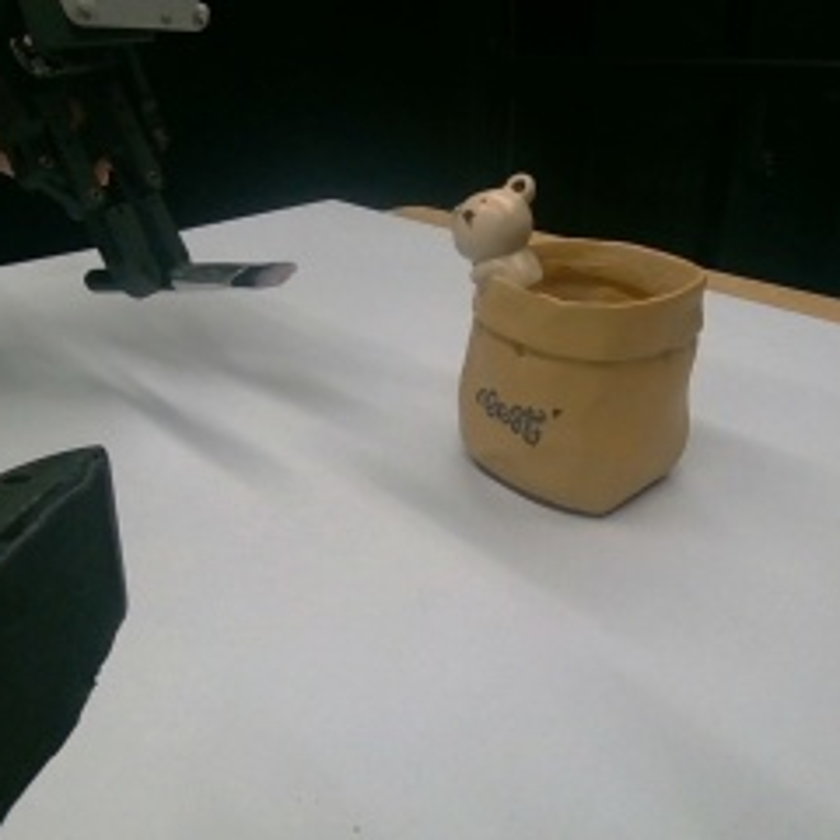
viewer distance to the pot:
241 millimetres
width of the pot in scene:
76 millimetres
